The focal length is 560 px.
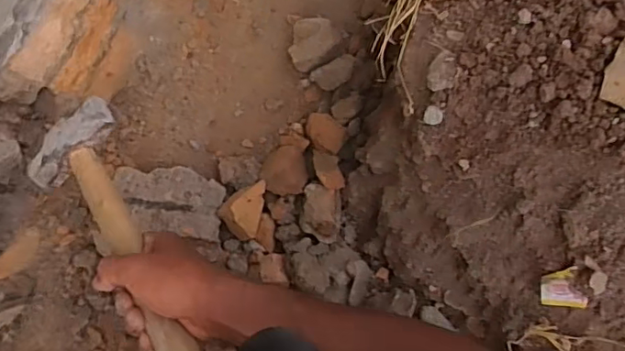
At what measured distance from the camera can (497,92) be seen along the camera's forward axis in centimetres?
47.8

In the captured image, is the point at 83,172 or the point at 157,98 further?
the point at 157,98

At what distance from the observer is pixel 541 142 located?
0.469 meters

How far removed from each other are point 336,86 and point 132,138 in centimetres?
26.3

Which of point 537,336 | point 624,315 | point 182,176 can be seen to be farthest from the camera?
point 182,176

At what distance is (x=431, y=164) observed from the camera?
545mm

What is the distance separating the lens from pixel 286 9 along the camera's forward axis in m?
0.735

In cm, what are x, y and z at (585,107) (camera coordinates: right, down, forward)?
(21.5, -5.4, 43.7)

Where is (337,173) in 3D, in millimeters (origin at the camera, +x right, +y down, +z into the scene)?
(29, -3, 645)

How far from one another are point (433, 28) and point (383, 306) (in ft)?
0.933

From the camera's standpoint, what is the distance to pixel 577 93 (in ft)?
1.427

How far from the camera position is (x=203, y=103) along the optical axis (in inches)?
28.57

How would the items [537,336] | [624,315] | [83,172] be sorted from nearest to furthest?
1. [624,315]
2. [537,336]
3. [83,172]

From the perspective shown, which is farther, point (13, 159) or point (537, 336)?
point (13, 159)

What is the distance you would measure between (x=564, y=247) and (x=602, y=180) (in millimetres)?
63

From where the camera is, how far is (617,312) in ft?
1.465

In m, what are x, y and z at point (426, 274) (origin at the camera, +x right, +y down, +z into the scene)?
(0.116, 0.100, 0.575)

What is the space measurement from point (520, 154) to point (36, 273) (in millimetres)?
571

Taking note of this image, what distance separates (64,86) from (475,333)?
1.656 feet

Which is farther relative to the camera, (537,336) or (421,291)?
(421,291)

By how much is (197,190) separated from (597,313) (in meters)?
0.441

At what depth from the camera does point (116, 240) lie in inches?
20.13

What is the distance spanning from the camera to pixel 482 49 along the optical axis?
48.7 centimetres
